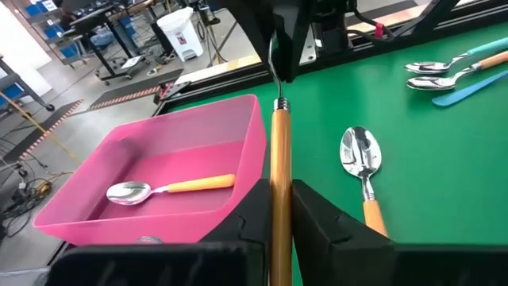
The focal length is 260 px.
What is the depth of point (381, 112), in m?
0.32
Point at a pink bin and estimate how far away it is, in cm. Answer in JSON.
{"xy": [198, 142], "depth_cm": 40.1}
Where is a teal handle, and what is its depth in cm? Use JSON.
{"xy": [480, 48], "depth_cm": 33.9}
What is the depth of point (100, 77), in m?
4.22
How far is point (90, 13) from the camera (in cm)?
345.6
